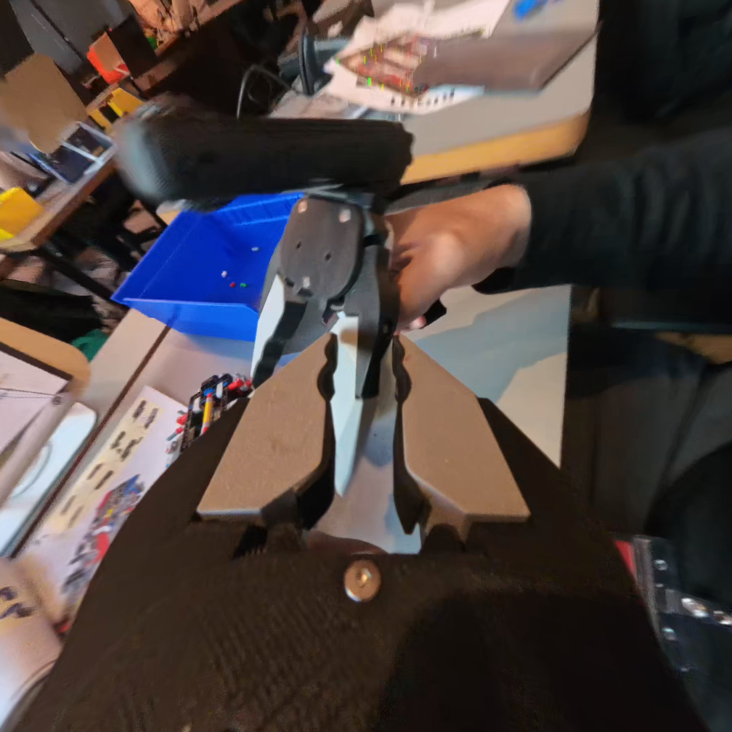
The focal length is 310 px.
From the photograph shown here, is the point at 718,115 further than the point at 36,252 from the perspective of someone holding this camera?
No

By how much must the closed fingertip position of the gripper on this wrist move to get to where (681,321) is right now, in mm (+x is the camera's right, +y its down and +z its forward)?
(275, -24, 116)

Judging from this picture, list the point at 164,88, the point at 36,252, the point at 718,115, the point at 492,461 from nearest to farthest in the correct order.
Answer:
the point at 492,461
the point at 718,115
the point at 36,252
the point at 164,88

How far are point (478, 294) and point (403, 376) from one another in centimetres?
26.1

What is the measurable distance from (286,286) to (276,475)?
0.15 metres

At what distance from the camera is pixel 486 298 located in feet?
1.05

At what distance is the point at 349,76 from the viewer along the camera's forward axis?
1.494ft

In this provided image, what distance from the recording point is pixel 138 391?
1.559ft

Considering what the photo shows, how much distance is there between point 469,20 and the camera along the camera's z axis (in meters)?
0.50

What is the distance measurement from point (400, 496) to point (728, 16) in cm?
96.8

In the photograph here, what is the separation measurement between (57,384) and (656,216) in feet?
2.10

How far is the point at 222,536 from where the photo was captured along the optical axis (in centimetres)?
6.0

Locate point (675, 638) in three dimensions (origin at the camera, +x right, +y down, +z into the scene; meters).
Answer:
(0.189, 0.167, 0.188)

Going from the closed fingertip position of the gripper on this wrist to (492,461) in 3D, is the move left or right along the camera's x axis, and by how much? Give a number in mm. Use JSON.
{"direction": "right", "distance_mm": 31}

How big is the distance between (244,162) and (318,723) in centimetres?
14.0

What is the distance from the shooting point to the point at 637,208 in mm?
187

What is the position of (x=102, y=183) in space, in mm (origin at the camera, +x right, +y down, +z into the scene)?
(-1299, -902, 1516)

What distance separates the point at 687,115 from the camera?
0.63 metres

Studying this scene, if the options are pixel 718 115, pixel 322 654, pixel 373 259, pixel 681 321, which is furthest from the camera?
pixel 718 115

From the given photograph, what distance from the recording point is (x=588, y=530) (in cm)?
6.0

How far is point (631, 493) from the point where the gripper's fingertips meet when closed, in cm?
29.6

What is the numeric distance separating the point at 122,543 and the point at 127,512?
0.40m

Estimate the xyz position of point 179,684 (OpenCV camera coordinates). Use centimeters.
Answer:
(-2.4, 4.1, 4.0)

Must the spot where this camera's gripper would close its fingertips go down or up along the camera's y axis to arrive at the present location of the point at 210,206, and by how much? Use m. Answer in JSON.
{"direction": "up", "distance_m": 0.044}

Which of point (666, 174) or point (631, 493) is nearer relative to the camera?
point (666, 174)

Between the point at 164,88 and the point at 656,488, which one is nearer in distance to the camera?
the point at 656,488

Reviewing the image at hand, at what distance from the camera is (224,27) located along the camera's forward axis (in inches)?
89.93
